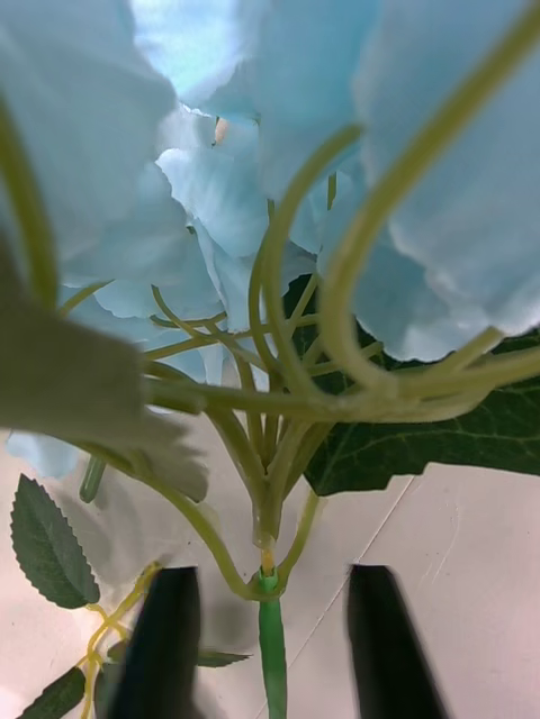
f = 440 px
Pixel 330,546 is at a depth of 12.4 cm.
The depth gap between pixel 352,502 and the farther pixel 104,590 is 2.6 cm.
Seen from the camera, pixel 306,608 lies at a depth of 12.7 cm.
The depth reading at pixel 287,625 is 13.0 cm.
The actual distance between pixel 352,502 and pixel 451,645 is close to 4.5 cm.
